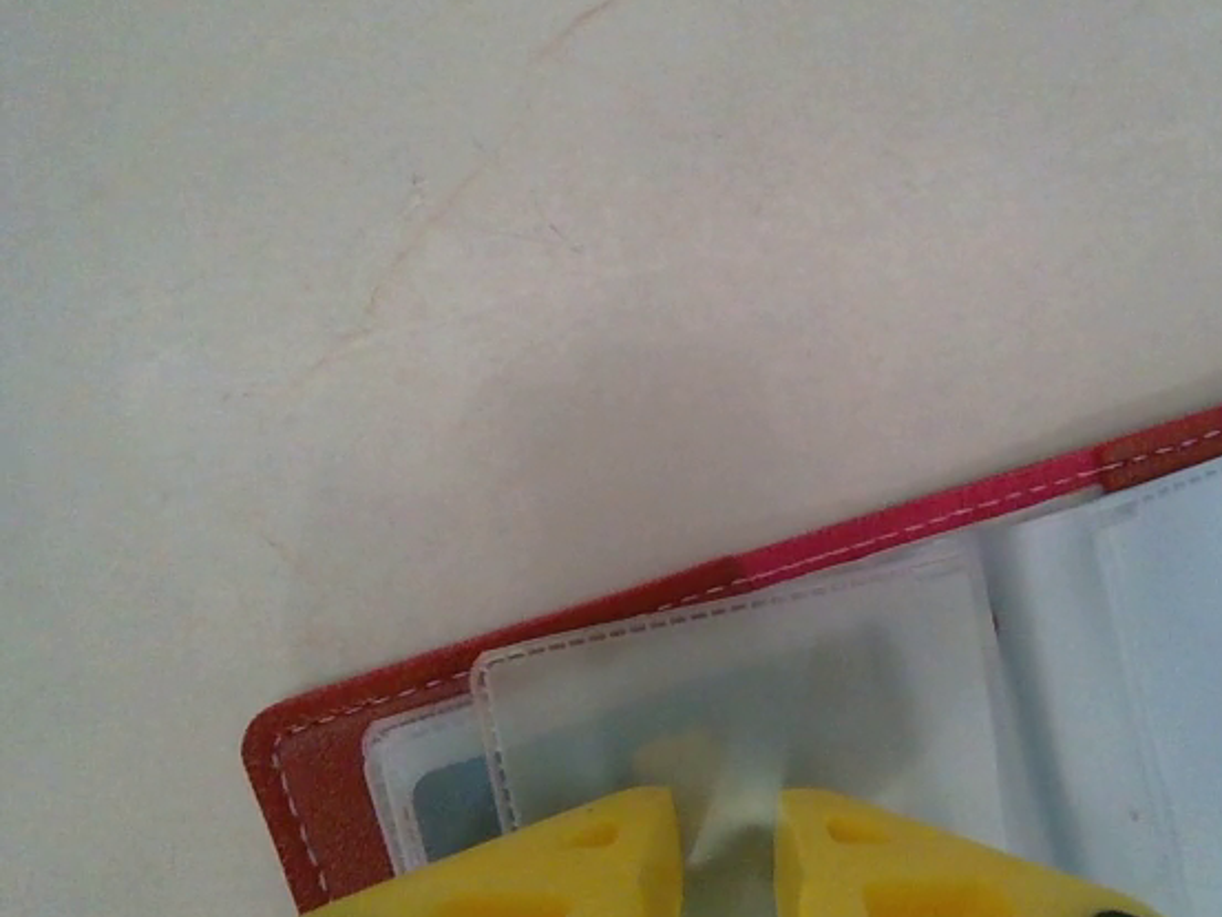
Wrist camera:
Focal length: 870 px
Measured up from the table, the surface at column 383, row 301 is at 0.000 m.
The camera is 0.099 m above the table.
